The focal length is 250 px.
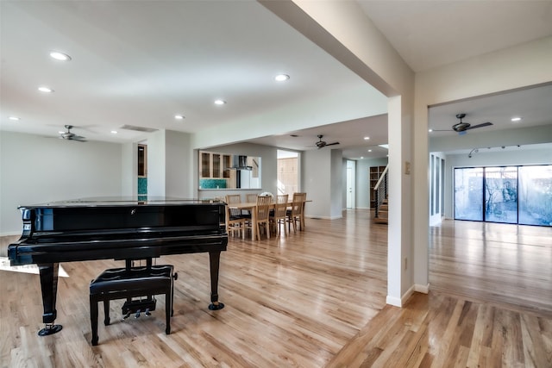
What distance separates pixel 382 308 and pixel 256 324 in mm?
1256

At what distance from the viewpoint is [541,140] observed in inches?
222

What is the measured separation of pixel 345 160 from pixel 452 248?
7118 millimetres

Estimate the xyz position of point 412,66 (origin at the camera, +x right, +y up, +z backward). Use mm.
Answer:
(1489, 1278, -2744)

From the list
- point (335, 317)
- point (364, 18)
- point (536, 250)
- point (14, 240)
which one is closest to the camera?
point (364, 18)

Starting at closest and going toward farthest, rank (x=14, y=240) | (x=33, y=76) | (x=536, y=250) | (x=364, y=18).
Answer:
(x=364, y=18), (x=33, y=76), (x=536, y=250), (x=14, y=240)

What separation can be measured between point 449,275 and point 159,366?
360 centimetres

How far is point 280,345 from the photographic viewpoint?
1.93 metres

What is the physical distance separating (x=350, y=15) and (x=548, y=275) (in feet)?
14.4

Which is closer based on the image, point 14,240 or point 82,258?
point 82,258

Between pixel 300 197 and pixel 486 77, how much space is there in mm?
4675

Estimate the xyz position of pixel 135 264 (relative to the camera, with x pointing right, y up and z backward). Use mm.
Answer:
(-2224, -1273, -3998)

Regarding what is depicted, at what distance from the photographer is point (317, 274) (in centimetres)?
345

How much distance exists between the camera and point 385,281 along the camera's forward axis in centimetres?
319

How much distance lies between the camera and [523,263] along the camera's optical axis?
13.2ft

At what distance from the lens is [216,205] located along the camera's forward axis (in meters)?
2.59

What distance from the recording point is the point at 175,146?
20.6ft

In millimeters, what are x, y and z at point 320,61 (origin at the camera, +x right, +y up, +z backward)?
(480, 1323, -2721)

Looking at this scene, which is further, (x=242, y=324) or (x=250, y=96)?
(x=250, y=96)

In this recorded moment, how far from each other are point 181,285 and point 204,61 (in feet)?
8.58

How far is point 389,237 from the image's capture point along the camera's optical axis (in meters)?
2.60

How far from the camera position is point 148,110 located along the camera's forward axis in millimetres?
4480

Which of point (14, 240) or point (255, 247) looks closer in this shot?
point (255, 247)
